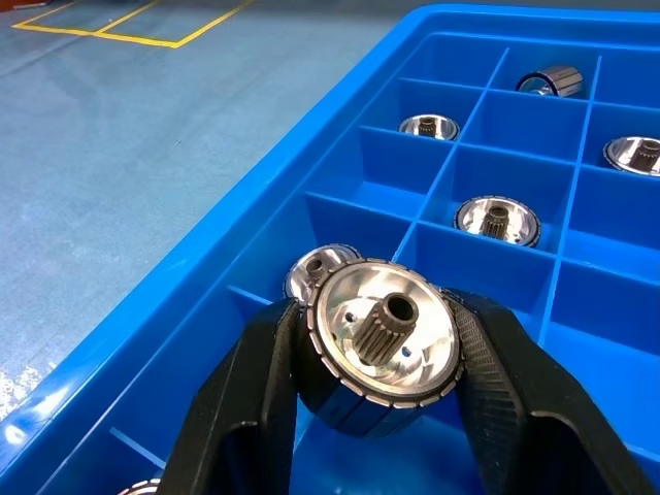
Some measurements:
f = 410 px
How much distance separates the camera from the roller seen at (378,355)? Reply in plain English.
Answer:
Roughly 8.3 centimetres.
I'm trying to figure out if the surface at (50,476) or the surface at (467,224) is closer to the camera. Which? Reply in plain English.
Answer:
Closer: the surface at (50,476)
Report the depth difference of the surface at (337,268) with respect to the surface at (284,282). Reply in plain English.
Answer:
Approximately -6.7 centimetres.
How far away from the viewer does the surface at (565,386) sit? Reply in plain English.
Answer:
The camera is 6.5 centimetres from the surface at (565,386).
